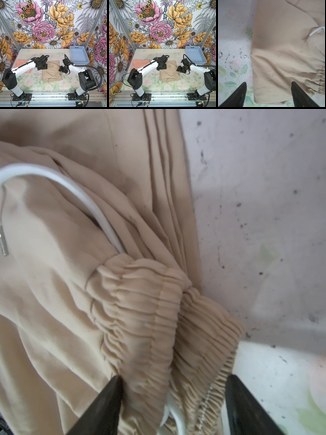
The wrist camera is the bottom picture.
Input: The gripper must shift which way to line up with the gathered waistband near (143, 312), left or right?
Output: My answer: left.
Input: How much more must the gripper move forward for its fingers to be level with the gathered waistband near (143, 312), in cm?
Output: Roughly 0.7 centimetres ahead of the tips.
